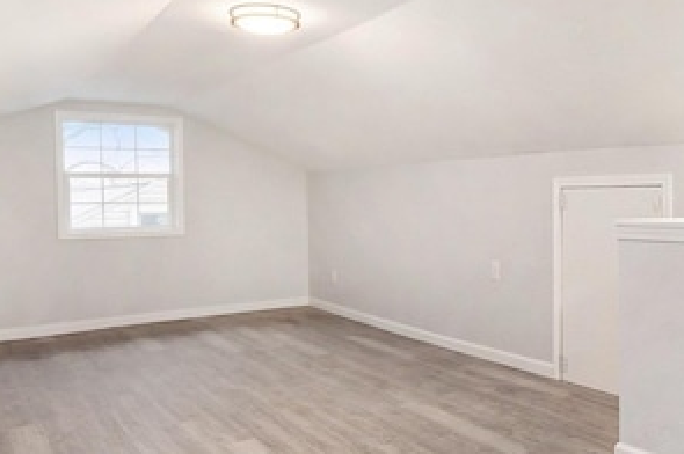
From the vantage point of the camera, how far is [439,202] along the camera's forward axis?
5.62 m

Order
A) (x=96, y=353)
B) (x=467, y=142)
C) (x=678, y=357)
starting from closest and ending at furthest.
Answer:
(x=678, y=357)
(x=467, y=142)
(x=96, y=353)

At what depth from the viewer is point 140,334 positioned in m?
6.68

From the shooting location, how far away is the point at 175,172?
725 cm

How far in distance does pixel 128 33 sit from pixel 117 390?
243cm

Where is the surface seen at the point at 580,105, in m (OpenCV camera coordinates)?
(1.37, -0.70, 3.61)

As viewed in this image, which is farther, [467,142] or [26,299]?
[26,299]

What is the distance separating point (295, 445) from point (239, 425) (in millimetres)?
503

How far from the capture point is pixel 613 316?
408 cm

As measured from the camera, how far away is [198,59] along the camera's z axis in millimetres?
4641

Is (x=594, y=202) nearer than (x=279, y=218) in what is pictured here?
Yes

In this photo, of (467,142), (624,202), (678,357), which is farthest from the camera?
(467,142)

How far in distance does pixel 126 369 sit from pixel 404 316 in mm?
2311

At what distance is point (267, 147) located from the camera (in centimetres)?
749

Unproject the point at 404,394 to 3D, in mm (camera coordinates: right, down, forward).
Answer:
(432, 1077, 4394)

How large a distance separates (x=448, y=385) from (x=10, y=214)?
4.42 metres

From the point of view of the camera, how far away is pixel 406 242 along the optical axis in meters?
6.10

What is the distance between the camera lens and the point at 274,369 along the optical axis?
5.22 meters

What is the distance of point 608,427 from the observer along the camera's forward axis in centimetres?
356

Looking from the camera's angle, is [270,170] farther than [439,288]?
Yes

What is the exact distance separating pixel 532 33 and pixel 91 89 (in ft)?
13.8

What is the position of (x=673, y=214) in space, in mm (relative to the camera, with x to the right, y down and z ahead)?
(1947, -71, 3645)

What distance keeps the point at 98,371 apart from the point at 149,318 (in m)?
1.82
